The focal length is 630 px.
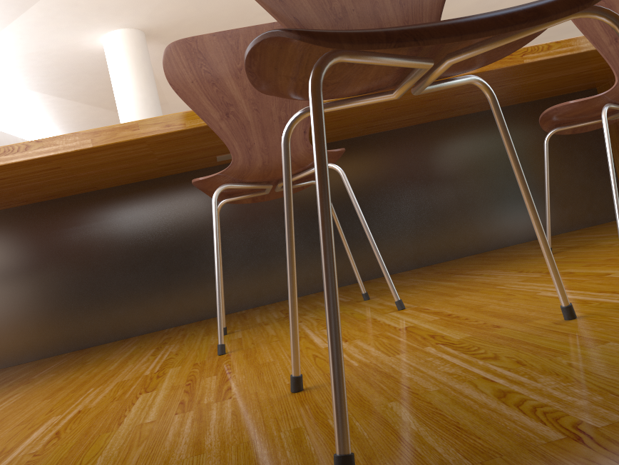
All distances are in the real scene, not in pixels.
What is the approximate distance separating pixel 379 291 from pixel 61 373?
3.04 feet

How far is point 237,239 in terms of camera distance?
7.88 feet

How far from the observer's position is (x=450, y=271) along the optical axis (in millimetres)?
2046

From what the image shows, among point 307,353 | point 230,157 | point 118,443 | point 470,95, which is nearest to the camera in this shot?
point 118,443

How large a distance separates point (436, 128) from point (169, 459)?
2.06 meters

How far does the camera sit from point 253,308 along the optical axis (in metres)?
2.36

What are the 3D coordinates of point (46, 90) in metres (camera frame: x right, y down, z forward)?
(-3.09, -1.67, 7.47)

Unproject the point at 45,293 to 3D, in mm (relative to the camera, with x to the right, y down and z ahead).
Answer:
(-953, 222, 2309)

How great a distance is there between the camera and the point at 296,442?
64cm

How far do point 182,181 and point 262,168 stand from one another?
1.01 meters

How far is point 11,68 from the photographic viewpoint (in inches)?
261

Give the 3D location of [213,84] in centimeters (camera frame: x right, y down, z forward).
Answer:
(-21, -33, 140)

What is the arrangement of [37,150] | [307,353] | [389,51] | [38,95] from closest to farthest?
[389,51], [307,353], [37,150], [38,95]

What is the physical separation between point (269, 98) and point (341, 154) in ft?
0.75

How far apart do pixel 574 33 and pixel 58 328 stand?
30.6 ft

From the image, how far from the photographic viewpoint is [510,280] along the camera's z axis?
4.90ft

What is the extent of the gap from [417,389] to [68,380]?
1.08 metres

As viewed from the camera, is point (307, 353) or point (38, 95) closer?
point (307, 353)

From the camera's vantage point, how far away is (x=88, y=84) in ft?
25.0

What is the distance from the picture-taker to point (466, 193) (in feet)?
8.28

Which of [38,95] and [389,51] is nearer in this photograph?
[389,51]

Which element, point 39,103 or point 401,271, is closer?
point 401,271

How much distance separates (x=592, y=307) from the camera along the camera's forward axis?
961mm
